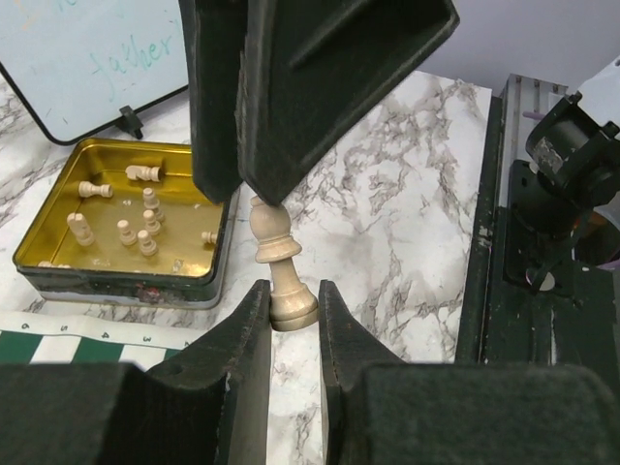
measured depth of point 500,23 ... 0.628m
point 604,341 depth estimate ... 0.395m
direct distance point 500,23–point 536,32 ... 0.054m
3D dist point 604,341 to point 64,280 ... 0.501m
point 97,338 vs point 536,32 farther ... point 536,32
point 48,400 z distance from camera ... 0.033m
